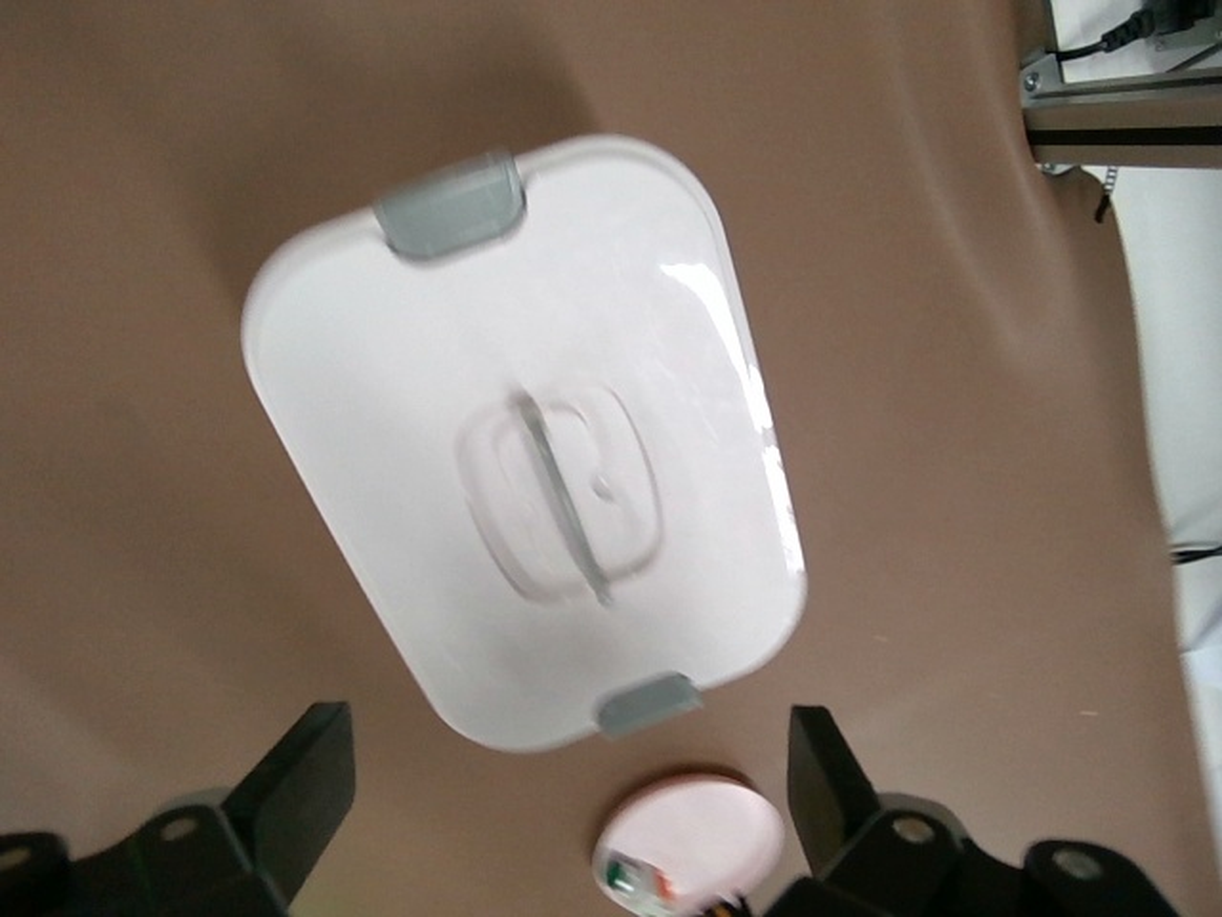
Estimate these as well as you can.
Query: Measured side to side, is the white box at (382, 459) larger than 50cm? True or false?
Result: false
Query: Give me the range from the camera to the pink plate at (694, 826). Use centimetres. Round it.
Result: 71cm
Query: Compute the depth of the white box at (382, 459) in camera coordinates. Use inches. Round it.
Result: 14in
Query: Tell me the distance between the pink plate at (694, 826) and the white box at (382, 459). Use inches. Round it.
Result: 21in
